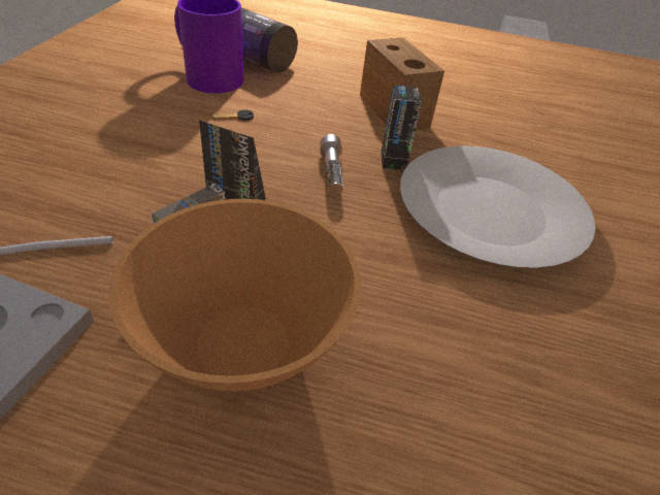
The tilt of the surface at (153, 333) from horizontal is 60°.
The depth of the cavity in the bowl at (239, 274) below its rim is 2.8 inches.
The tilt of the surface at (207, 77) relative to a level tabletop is 90°.
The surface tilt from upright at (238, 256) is 32°.
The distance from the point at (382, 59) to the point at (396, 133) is 5.2 inches.
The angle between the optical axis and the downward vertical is 47°.
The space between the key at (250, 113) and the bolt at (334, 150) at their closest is 4.1 inches.
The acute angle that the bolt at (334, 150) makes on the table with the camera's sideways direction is 87°.
